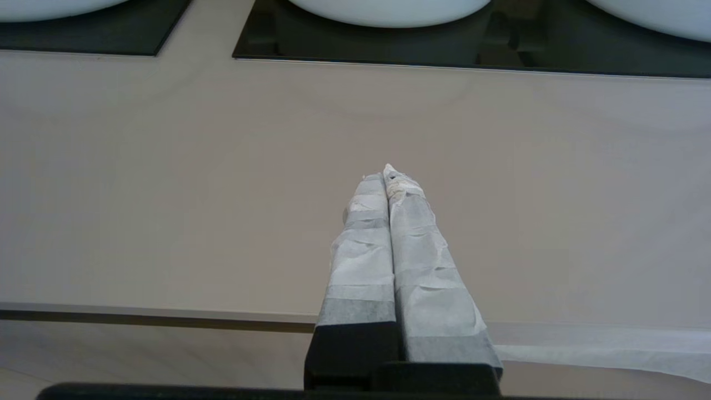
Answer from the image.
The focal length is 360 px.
which of the surface at column 548, row 354 and the surface at column 215, row 125 does the camera see from farther away
Tell me briefly. -> The farther one is the surface at column 215, row 125.
Determine whether the surface at column 126, row 123 or the surface at column 233, row 231 is closer to the camera. Tell me briefly. -> the surface at column 233, row 231
camera to the surface at column 477, row 281 distance pls
No need to be exact. Tell me briefly. -> The camera is 240 mm from the surface at column 477, row 281.
In this photo, does the surface at column 474, row 132 lie less than 600 mm from the point the shot was taken from? -> yes
Estimate how far from the lens the surface at column 607, row 192 is. No need to be exact. Tell me briefly. -> 281 mm.
Please give distance of the surface at column 126, row 123 from the surface at column 548, row 354. No need to be exact. Tell me briefly. -> The distance is about 381 mm.
How far apart are the surface at column 474, row 132 and the surface at column 607, row 192 in real space, point to point? No need to be exact. Tell me briefly. -> Around 115 mm, point to point.
